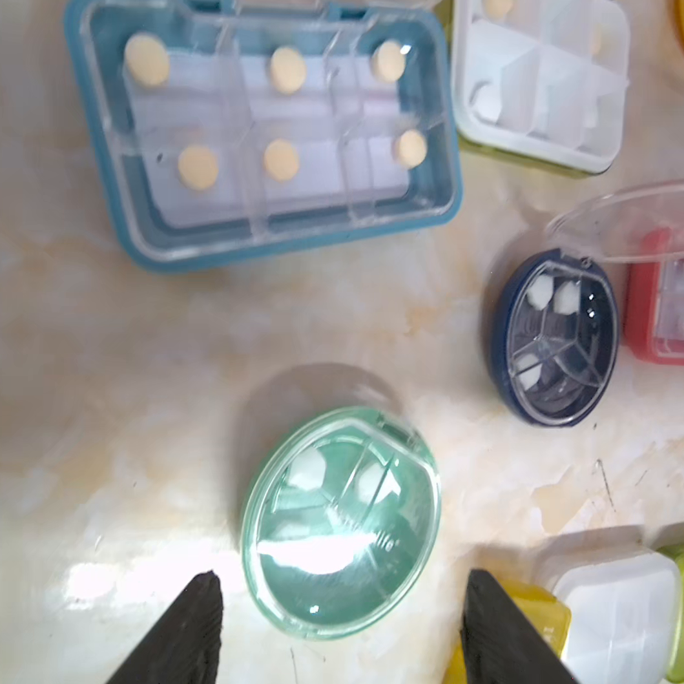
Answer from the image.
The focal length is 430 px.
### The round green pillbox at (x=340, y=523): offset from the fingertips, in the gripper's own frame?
0.1 inches to the right, 1.1 inches down, 1.9 inches forward

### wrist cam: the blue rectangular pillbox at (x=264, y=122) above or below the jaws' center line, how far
3.5 inches up

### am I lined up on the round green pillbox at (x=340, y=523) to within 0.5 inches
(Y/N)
N

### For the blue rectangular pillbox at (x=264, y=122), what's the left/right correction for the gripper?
0.8 inches to the left

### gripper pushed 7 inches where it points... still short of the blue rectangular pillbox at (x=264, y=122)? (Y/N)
N

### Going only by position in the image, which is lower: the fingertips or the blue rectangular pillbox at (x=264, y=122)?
the fingertips

